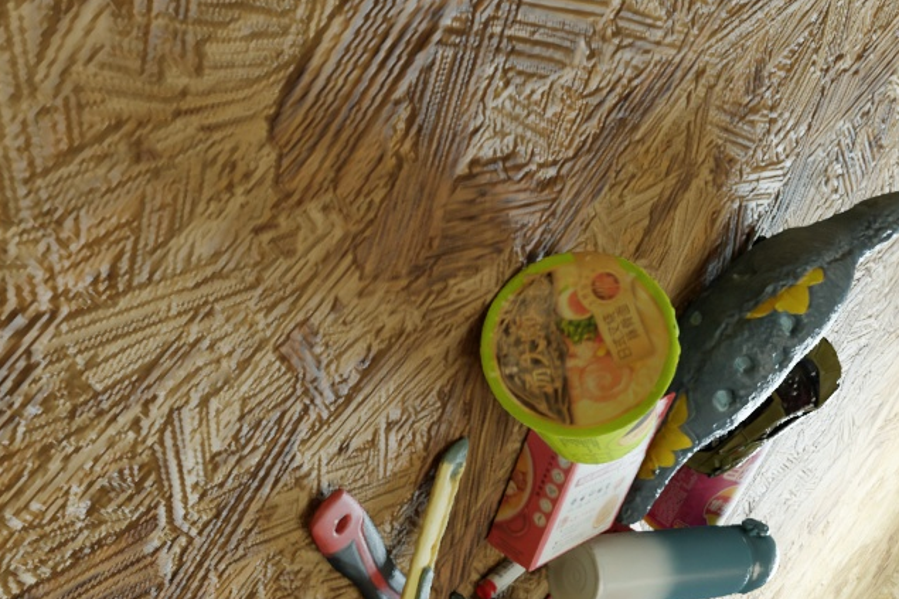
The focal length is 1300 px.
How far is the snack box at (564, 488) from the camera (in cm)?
92.5
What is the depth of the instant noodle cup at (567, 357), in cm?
78.2
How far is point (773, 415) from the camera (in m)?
1.063
